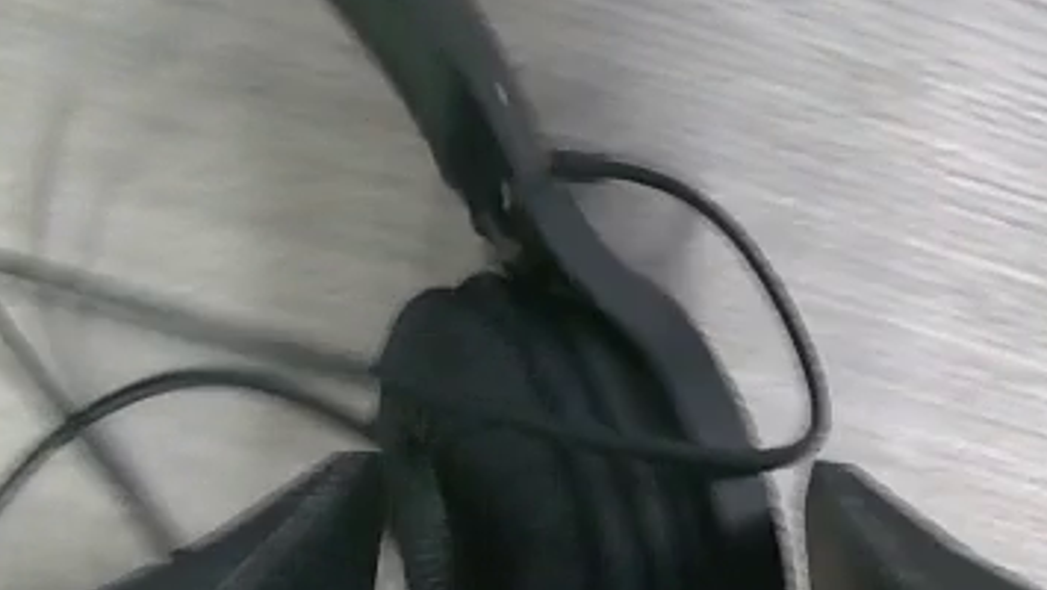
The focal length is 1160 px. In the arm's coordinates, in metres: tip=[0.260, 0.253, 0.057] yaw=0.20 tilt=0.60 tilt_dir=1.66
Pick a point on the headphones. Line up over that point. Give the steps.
Headphones: pixel (588, 532)
Spot straight below the gripper: (587, 492)
Offset right in the image ≈ 0.000 m
Offset up in the image ≈ -0.001 m
Image right, in the arm's axes = (cos(yaw), sin(yaw)) = (cos(0.20), sin(0.20)) = (0.980, 0.199)
Image up, in the arm's axes = (-sin(yaw), cos(yaw)) = (-0.199, 0.980)
Move = offset right · image right + offset up · image up = 0.000 · (0.980, 0.199) + (-0.001) · (-0.199, 0.980) = (0.000, -0.001) m
New position = tip + move = (0.260, 0.253) + (0.000, -0.001) = (0.260, 0.252) m
Distance to move = √(0.000² + (-0.001)²) = 0.001 m
Already lined up (within 0.02 m)? 0.001 < 0.02, so yes
